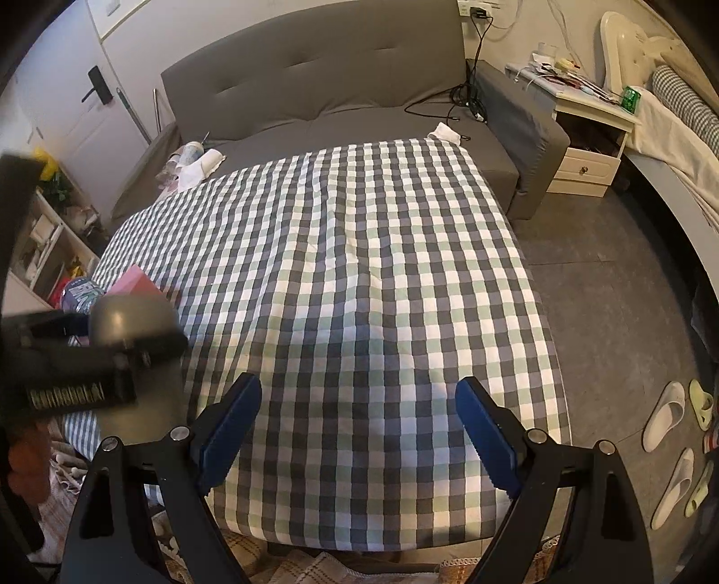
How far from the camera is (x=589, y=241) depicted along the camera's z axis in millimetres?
765

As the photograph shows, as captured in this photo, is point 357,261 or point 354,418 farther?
point 357,261

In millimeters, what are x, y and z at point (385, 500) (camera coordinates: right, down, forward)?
(15, 114, 130)

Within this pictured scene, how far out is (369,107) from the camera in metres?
0.818

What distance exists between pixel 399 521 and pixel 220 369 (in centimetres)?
16.3

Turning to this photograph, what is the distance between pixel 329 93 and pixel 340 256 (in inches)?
35.89

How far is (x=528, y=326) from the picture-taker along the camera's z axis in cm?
16.6

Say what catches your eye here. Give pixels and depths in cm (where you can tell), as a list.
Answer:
- grey sofa (315, 81): 74.2 cm
- cup (130, 319): 11.4 cm
- nightstand (589, 135)

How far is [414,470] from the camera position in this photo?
137 millimetres

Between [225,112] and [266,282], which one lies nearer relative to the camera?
[266,282]

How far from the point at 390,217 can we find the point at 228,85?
1028mm

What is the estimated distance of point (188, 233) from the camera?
0.283 metres

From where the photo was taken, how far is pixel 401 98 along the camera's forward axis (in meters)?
0.791

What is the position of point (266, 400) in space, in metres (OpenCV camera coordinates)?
(-0.063, 0.066, 0.171)

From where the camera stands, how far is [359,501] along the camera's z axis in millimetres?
131

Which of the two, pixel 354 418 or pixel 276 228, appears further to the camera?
pixel 276 228

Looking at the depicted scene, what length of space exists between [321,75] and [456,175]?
844 millimetres

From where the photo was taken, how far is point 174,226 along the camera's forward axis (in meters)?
0.300
